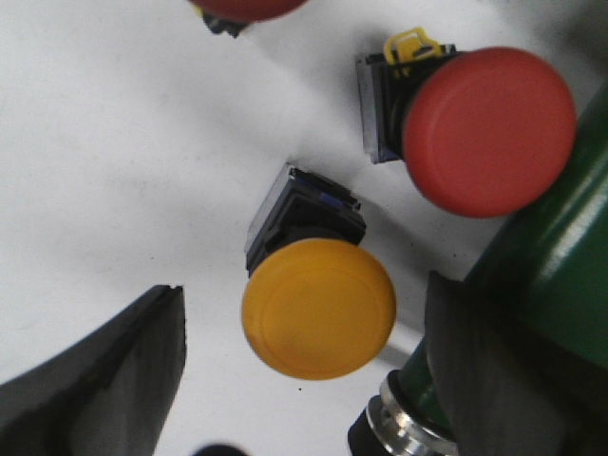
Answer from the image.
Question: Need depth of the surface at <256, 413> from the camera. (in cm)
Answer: 21.5cm

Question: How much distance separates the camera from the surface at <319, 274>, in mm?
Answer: 109mm

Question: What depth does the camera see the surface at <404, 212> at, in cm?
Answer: 18.9cm

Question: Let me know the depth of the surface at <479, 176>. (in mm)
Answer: 105mm

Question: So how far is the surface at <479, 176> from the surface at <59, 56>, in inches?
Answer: 5.6in

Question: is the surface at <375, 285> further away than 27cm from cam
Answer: no

